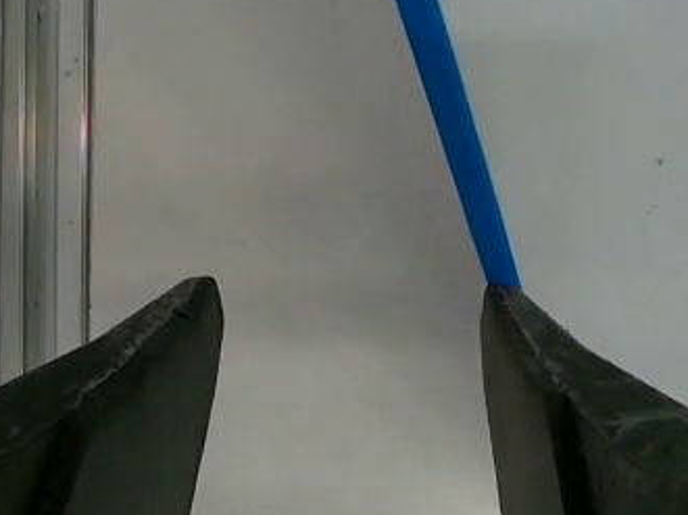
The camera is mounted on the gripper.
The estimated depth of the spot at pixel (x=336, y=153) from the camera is 23.4 cm.
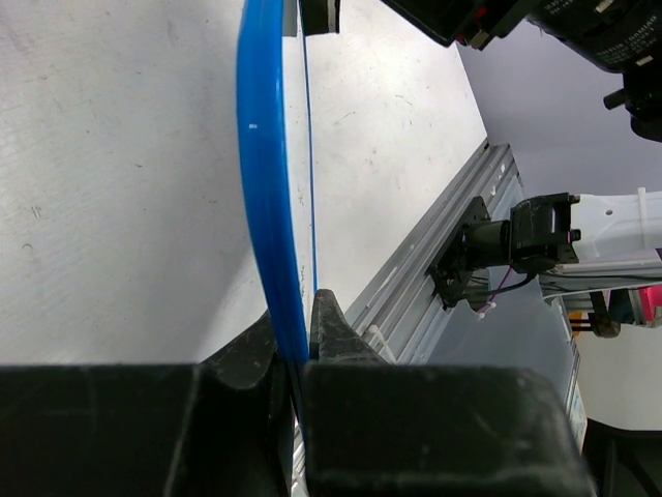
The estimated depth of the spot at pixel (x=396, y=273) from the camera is 46.3 cm.
